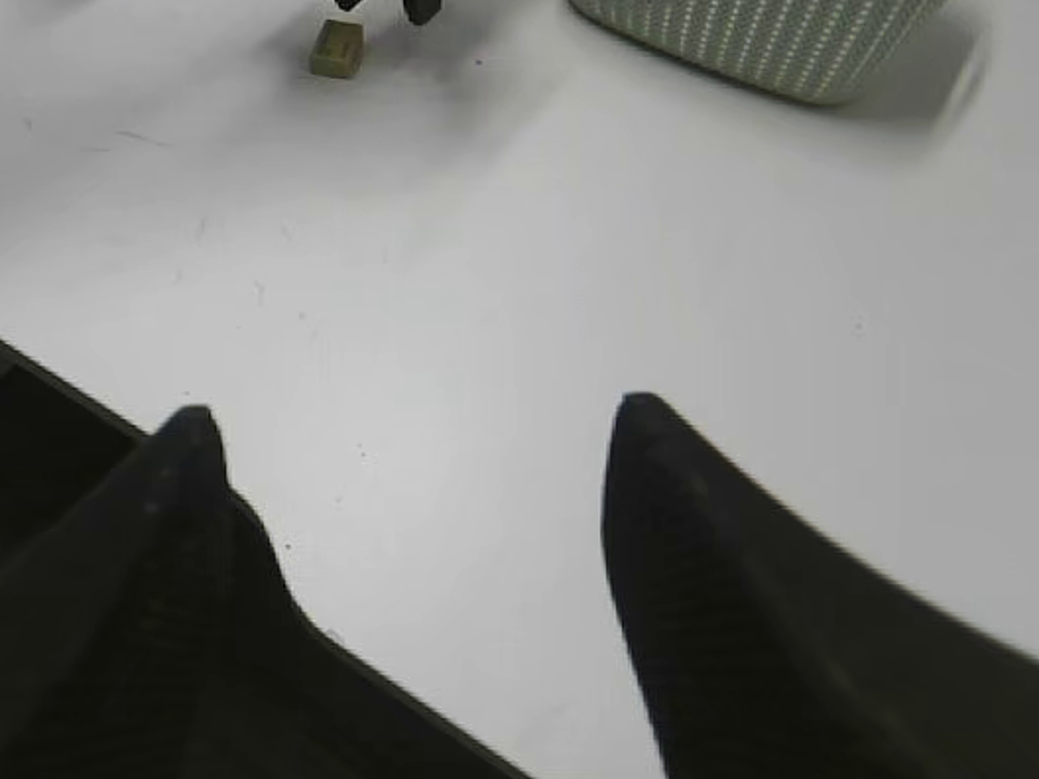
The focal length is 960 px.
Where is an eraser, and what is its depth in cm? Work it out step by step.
Pixel: (341, 48)
Opposite edges: (311, 48), (363, 48)
Span in pixels = 363 - 311 = 52 px
Real span ≈ 2.7 cm
Depth = focal length * real span / span in pixels = 960 * 2.7 / 52 = 49.8 cm
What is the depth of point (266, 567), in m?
0.35
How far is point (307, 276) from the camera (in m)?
0.43
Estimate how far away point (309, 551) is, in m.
0.35
